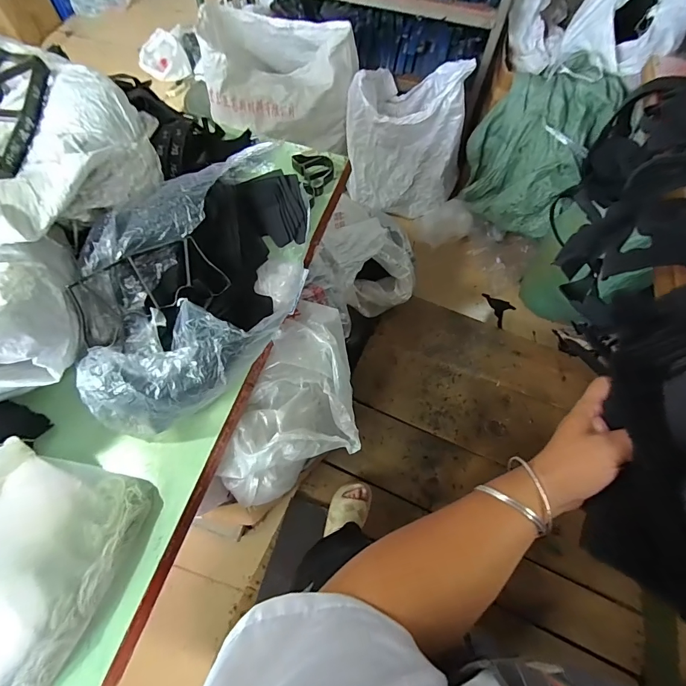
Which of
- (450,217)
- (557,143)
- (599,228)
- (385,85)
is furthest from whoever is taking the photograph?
(450,217)

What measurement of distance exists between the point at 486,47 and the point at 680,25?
573mm

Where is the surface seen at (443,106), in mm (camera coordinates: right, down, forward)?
(374, -876, 1425)

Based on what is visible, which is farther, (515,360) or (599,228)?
(515,360)

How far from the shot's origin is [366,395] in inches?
56.57

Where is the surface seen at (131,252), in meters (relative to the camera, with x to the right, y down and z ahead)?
(-0.378, -0.162, 0.686)

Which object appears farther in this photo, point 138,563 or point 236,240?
point 236,240

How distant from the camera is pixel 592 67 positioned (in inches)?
48.99

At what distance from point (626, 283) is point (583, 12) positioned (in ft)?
2.983

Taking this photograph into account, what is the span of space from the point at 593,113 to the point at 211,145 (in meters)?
1.227

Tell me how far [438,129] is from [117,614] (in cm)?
172.9

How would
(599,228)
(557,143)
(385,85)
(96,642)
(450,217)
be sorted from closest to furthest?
(96,642)
(599,228)
(557,143)
(385,85)
(450,217)

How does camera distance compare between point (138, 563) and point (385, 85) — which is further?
point (385, 85)

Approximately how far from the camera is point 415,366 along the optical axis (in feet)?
4.798

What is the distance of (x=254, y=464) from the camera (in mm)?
705

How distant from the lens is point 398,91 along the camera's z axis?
1.639 metres

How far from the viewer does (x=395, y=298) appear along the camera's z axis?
1.438 meters

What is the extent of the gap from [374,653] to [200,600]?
1.276 metres

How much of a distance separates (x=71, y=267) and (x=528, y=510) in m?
0.814

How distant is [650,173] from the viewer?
0.594 metres

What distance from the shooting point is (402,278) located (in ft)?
4.810

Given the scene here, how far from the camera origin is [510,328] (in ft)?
5.531

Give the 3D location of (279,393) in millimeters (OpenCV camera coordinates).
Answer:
(-135, 108, 816)
